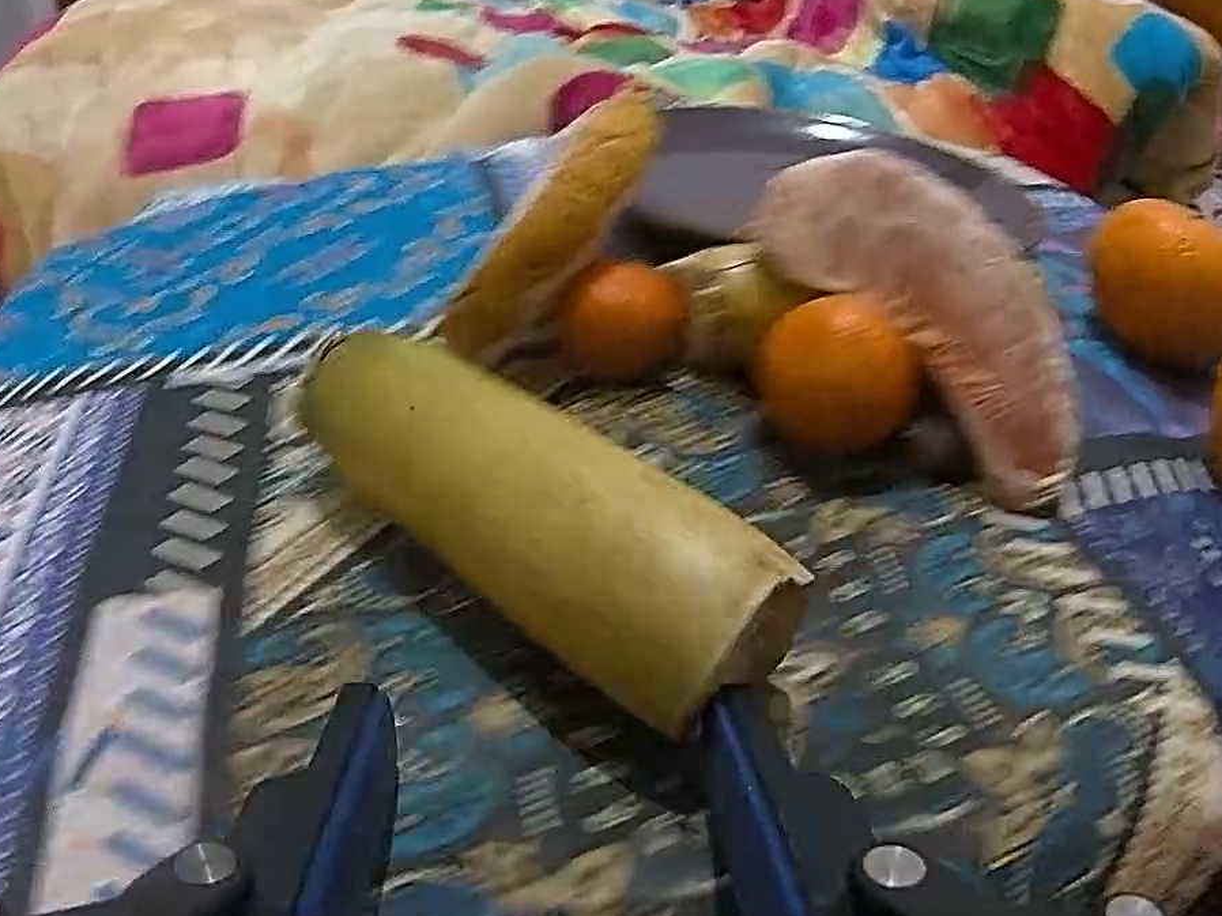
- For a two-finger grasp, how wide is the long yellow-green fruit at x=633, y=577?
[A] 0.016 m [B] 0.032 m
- B
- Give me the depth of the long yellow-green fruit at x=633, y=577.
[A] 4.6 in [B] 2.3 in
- A
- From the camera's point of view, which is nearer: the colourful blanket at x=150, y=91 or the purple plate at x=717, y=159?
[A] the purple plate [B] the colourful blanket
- A
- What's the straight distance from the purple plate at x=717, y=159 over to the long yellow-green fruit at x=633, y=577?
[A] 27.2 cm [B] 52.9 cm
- A
